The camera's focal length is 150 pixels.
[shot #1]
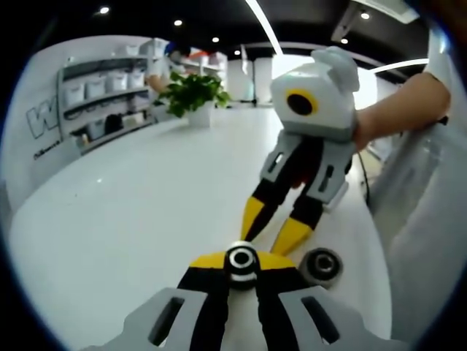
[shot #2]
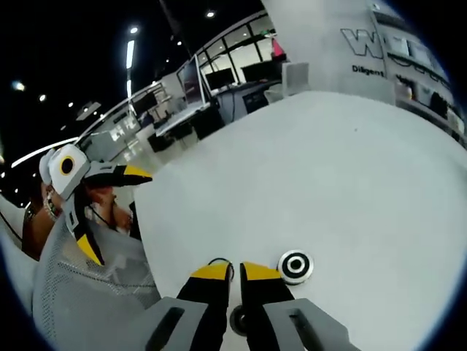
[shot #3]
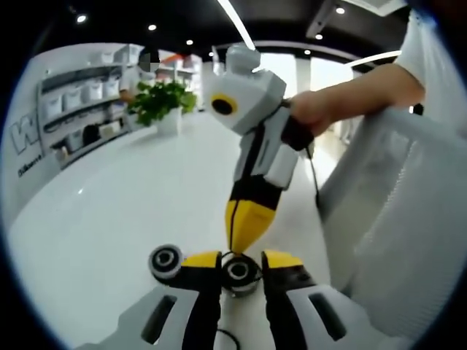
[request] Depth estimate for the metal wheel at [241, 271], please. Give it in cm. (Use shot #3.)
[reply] about 12.3cm
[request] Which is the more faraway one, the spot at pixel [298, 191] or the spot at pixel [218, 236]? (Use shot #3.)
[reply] the spot at pixel [298, 191]
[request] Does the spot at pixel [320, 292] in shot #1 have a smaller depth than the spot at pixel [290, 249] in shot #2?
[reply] yes
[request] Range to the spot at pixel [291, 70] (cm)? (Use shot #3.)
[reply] about 373.2cm
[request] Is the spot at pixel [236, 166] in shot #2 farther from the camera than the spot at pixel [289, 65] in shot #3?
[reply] no
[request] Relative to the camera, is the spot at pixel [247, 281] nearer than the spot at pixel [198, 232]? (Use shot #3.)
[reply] yes
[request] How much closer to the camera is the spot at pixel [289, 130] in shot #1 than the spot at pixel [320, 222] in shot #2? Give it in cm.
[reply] 3.5cm
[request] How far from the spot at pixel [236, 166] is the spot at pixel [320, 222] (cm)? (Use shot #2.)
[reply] about 23.0cm
